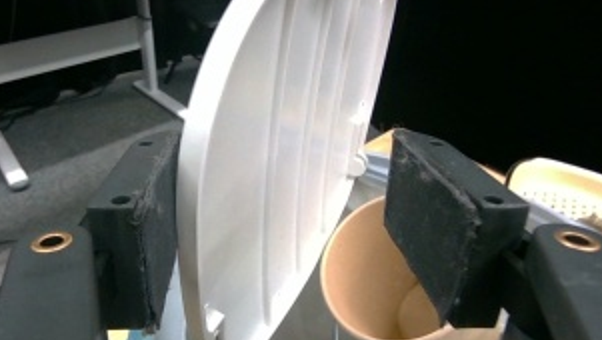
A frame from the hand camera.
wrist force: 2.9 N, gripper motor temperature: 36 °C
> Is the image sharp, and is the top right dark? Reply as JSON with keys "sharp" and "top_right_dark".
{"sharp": false, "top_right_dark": true}
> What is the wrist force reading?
2.9 N
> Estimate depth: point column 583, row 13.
0.875 metres.
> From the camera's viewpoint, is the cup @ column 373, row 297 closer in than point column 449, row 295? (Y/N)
N.
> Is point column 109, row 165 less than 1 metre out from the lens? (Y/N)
N.
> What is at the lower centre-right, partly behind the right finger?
It is a beige or tan cup-like container, open at the top.
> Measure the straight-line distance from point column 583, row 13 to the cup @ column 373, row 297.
0.877 metres or so.
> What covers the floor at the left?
The floor at the left looks like grey carpet.
